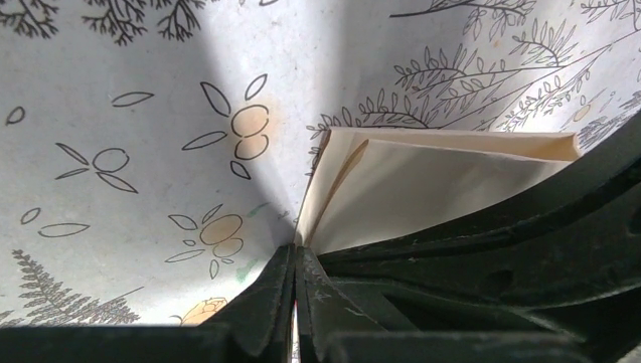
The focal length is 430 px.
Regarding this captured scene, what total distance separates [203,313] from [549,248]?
0.11m

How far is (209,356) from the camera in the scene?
32 millimetres

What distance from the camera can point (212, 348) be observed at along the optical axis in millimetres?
33

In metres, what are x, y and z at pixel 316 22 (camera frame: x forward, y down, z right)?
(0.092, -0.033, -0.001)

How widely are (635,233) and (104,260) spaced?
0.11 meters

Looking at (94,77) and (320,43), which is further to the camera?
(320,43)

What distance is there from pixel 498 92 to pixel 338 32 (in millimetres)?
78

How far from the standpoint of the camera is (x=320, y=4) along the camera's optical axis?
0.09 meters

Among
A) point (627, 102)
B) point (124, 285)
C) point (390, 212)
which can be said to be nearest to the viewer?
point (124, 285)

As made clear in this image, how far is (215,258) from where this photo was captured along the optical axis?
5.11 inches

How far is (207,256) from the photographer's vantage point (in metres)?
0.13

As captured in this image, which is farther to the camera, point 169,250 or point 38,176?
point 169,250

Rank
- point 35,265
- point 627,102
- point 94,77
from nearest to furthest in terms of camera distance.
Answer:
1. point 94,77
2. point 35,265
3. point 627,102

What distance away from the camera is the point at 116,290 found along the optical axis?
0.12 m

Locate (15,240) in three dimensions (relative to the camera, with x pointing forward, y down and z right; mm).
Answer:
(88, 13, -65)

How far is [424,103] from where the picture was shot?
0.13 meters

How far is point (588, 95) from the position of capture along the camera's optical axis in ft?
0.63

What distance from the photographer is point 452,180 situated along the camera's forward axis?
0.475 feet

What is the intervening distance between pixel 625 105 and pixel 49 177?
0.25 m

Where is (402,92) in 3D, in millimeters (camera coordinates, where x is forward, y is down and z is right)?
(123, -25, 23)

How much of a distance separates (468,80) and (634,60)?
10.8 cm

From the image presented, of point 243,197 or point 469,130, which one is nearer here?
point 243,197
